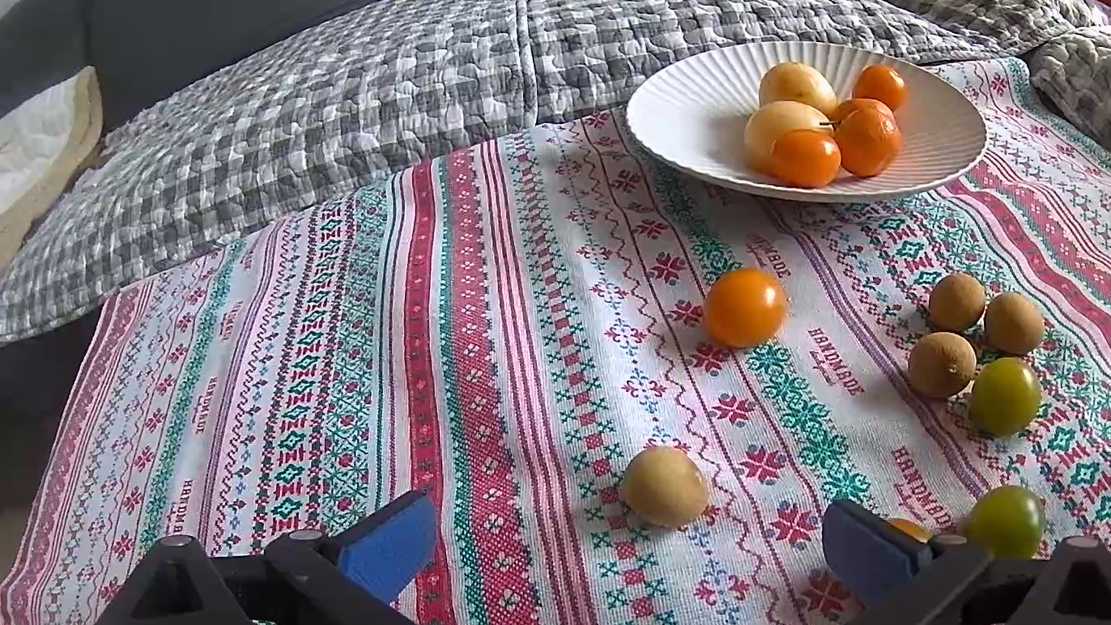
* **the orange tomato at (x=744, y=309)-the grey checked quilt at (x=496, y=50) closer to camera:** orange tomato
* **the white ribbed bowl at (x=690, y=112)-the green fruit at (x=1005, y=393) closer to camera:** green fruit
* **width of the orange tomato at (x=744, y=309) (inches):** 1.3
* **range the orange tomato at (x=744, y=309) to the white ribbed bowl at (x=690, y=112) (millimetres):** 175
